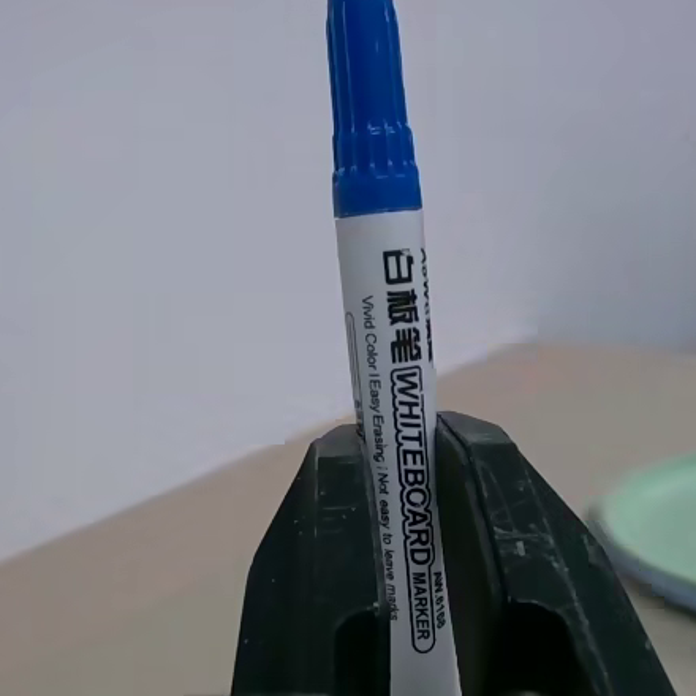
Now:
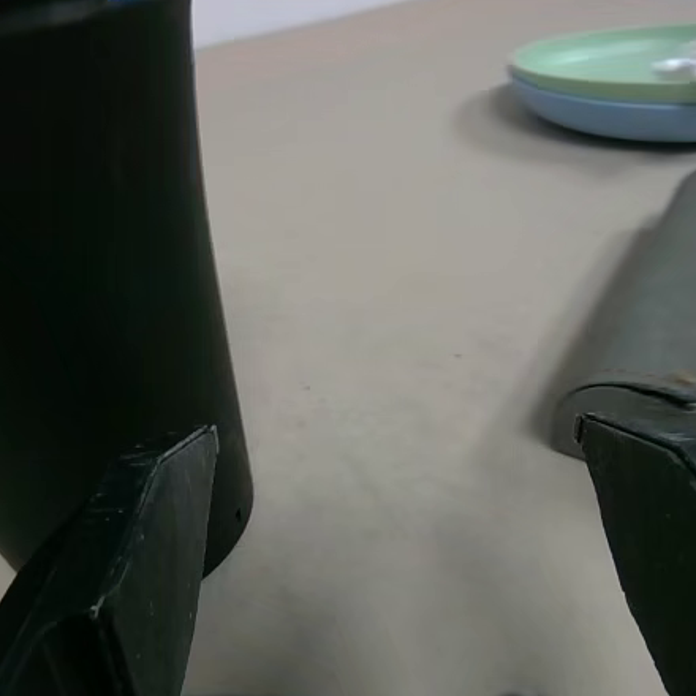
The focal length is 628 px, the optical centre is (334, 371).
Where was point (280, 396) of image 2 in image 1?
out of view
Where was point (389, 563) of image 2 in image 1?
out of view
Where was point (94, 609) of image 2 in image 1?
on the gripper
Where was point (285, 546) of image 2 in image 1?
out of view
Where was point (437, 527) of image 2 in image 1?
out of view
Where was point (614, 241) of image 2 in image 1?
out of view
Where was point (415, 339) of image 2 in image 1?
out of view
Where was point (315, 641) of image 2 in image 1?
out of view
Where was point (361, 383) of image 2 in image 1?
out of view
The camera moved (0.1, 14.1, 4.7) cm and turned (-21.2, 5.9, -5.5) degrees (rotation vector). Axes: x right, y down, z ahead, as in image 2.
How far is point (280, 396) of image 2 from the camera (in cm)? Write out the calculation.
Same point in image 1: out of view, so can't triangulate
Estimated depth ≈ 19.9 cm
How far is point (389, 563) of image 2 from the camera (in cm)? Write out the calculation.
Same point in image 1: out of view, so can't triangulate
Estimated depth ≈ 14.9 cm
